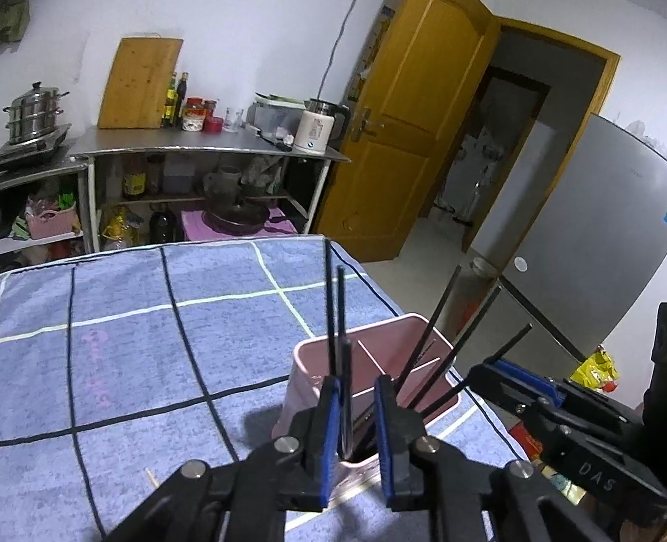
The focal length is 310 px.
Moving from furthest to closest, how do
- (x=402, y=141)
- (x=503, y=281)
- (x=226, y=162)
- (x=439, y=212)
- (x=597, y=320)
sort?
(x=439, y=212), (x=402, y=141), (x=226, y=162), (x=503, y=281), (x=597, y=320)

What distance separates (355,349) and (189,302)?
0.261m

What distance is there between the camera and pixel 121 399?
250 millimetres

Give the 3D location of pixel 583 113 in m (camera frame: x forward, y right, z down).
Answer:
(1.748, 2.117, -1.489)

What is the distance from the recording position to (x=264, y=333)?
397mm

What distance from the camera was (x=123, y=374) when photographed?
0.274 m

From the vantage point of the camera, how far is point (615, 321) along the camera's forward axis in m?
0.695

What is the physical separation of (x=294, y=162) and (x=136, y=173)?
0.879m

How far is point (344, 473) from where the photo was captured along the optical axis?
192 mm

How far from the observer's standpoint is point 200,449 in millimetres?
243

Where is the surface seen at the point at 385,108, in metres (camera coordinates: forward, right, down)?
(1.382, 0.244, -0.830)

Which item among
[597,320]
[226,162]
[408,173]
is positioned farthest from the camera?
[408,173]

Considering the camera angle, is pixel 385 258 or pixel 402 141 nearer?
pixel 402 141

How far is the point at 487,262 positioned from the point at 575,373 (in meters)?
1.951

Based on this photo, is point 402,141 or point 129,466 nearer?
point 129,466

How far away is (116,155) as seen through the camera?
1005 mm

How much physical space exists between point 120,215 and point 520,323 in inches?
71.89

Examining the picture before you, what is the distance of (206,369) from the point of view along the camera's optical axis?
1.050 ft

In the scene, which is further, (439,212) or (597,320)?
(439,212)

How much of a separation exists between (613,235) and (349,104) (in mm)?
1505

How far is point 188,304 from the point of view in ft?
1.295

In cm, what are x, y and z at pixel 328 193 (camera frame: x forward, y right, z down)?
(155.6, -2.9, -39.9)

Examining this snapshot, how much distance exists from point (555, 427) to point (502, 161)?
4066 mm
